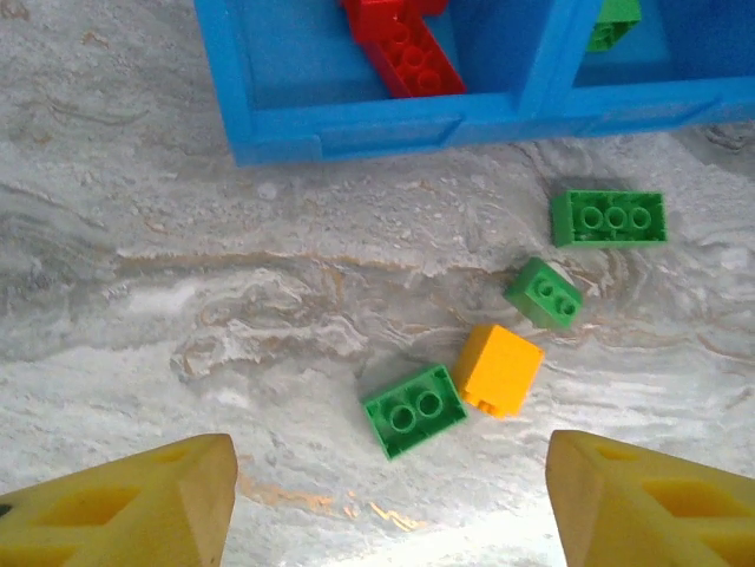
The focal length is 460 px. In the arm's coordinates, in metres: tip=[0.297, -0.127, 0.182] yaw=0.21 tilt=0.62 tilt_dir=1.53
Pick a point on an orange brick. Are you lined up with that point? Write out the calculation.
Orange brick: pixel (500, 369)
Where the gripper would land if it went straight down: (337, 393)
Gap right in the image ≈ 0.083 m
Gap up in the image ≈ 0.013 m
Image right, in the arm's axes = (cos(yaw), sin(yaw)) = (cos(0.21), sin(0.21)) = (0.978, 0.208)
Image up, in the arm's axes = (-sin(yaw), cos(yaw)) = (-0.208, 0.978)
Move = gap right × image right + gap up × image up = 0.083 × (0.978, 0.208) + 0.013 × (-0.208, 0.978) = (0.078, 0.030) m
Goal = tip + move = (0.297, -0.127) + (0.078, 0.030) = (0.375, -0.097) m
Length of the move = √(0.078² + 0.030²) = 0.084 m
Lined up (within 0.02 m)? 0.084 ≥ 0.02, so no
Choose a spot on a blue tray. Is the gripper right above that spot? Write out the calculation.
Blue tray: pixel (389, 124)
Where the gripper would land if it went straight down: (337, 393)
Gap right in the image ≈ 0.019 m
Gap up in the image ≈ 0.129 m
Image right, in the arm's axes = (cos(yaw), sin(yaw)) = (cos(0.21), sin(0.21)) = (0.978, 0.208)
Image up, in the arm's axes = (-sin(yaw), cos(yaw)) = (-0.208, 0.978)
Move = gap right × image right + gap up × image up = 0.019 × (0.978, 0.208) + 0.129 × (-0.208, 0.978) = (-0.008, 0.130) m
Goal = tip + move = (0.297, -0.127) + (-0.008, 0.130) = (0.289, 0.003) m
Length of the move = √((-0.008)² + 0.130²) = 0.130 m
Lined up (within 0.02 m)? 0.130 ≥ 0.02, so no
